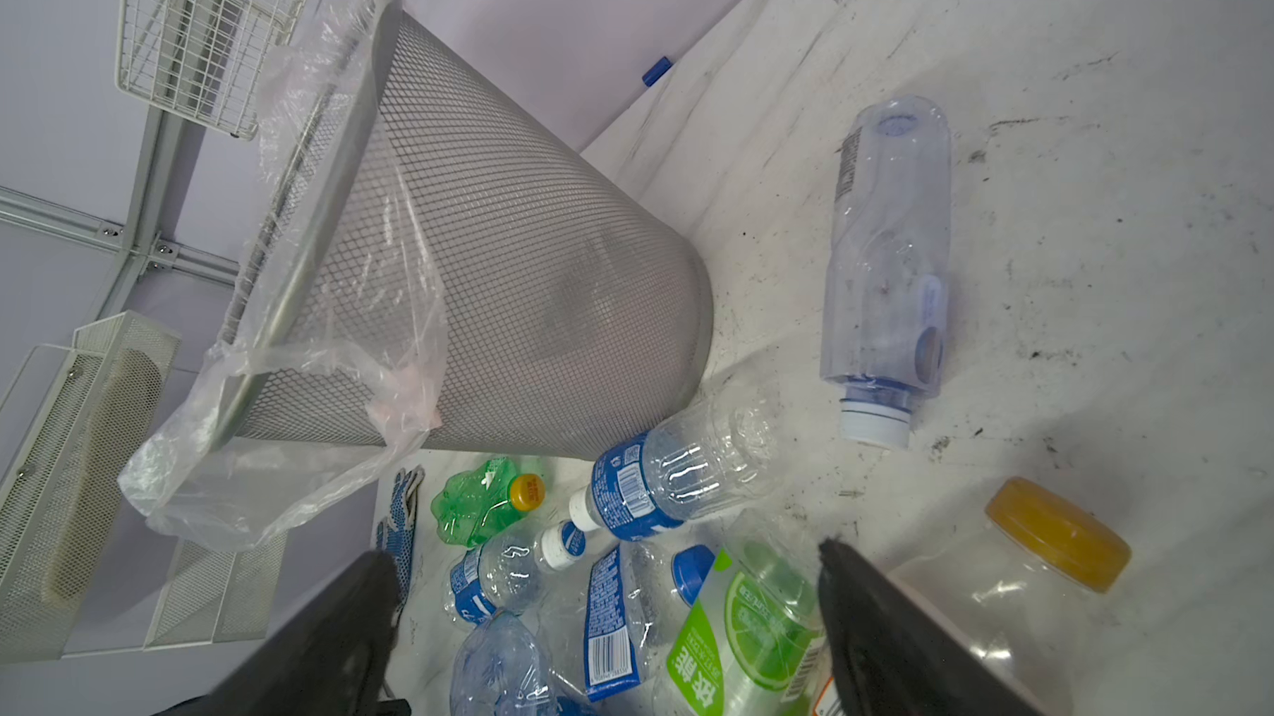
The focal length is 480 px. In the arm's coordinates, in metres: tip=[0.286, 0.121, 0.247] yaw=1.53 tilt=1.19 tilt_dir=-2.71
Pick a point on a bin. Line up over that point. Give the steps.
Bin: pixel (517, 240)
Spot straight below the gripper: (953, 570)
Offset right in the picture: about -0.101 m
Offset up in the picture: about 0.145 m
Picture right, in the arm's axes = (cos(yaw), sin(yaw)) = (cos(1.53), sin(1.53)) = (0.041, 0.999)
Picture up, in the arm's axes = (-sin(yaw), cos(yaw)) = (-0.999, 0.041)
Move = offset right * picture right + offset up * picture up = -0.101 * (0.041, 0.999) + 0.145 * (-0.999, 0.041) = (-0.149, -0.095) m
Target = tip + move = (0.286, 0.121) + (-0.149, -0.095) = (0.137, 0.026) m
Length of the move = sqrt((-0.149)^2 + (-0.095)^2) = 0.177 m
Lined up before moving (within 0.02 m)? 0.177 >= 0.02, so no
